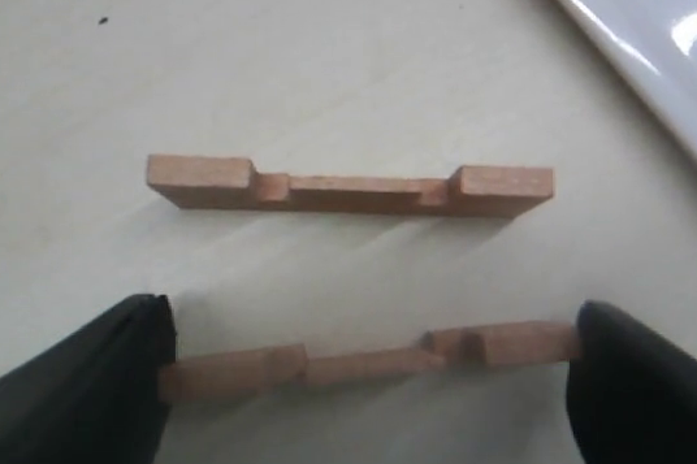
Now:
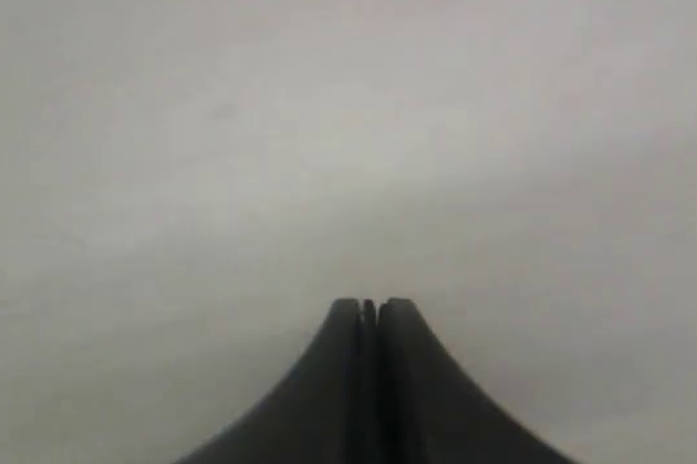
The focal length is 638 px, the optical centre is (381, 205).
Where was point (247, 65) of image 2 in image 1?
out of view
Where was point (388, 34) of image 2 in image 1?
out of view
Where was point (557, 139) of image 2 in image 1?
[42, 307]
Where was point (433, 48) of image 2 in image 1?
out of view
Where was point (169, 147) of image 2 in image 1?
out of view
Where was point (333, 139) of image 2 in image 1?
out of view
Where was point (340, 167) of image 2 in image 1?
out of view
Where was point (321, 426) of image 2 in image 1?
on the gripper
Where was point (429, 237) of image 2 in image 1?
out of view
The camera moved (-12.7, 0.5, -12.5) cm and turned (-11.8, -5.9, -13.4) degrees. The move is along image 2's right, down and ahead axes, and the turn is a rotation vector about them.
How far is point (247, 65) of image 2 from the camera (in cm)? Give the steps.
Match in image 1: out of view, so can't triangulate
Depth by eye ≈ 26.7 cm
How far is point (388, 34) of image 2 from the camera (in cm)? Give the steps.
Match in image 1: out of view, so can't triangulate
Depth by eye ≈ 26.3 cm
